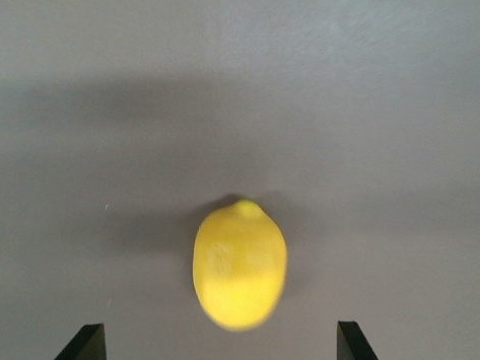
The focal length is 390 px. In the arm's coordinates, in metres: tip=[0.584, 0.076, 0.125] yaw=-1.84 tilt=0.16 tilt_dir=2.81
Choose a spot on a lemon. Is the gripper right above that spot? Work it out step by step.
Lemon: pixel (241, 250)
Spot straight below the gripper: (229, 246)
Offset right in the image ≈ 0.007 m
Offset up in the image ≈ -0.002 m
Image right, in the arm's axes = (cos(yaw), sin(yaw)) = (cos(-1.84), sin(-1.84)) = (-0.266, -0.964)
Image up, in the arm's axes = (-sin(yaw), cos(yaw)) = (0.964, -0.266)
Move = offset right × image right + offset up × image up = 0.007 × (-0.266, -0.964) + (-0.002) × (0.964, -0.266) = (-0.004, -0.006) m
Goal = tip + move = (0.584, 0.076) + (-0.004, -0.006) = (0.580, 0.070) m
Distance to move = √((-0.004)² + (-0.006)²) = 0.007 m
Lined up (within 0.02 m)? 0.007 < 0.02, so yes
